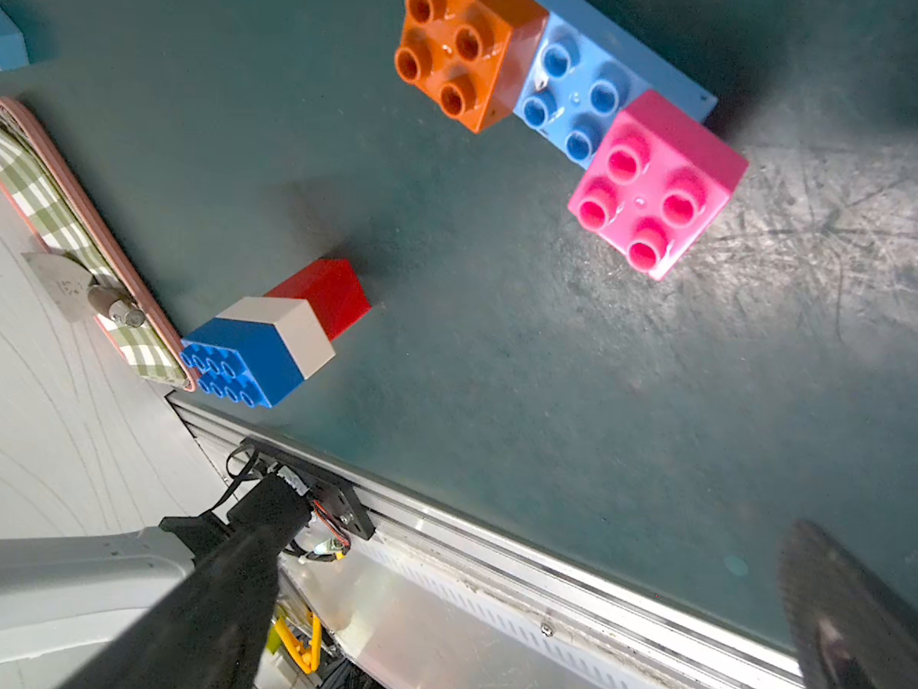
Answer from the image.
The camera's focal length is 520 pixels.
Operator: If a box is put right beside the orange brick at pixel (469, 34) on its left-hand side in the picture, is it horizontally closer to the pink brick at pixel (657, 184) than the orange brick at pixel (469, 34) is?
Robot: no
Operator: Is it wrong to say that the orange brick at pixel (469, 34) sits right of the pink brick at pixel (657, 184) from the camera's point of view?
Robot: yes
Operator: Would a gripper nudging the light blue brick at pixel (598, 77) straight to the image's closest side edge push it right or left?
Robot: right
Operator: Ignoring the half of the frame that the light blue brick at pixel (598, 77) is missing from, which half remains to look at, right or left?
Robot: right
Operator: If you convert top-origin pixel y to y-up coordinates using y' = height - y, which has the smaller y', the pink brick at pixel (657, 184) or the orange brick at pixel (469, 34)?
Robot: the pink brick
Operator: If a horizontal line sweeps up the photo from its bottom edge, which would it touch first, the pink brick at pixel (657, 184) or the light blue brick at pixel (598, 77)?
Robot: the pink brick
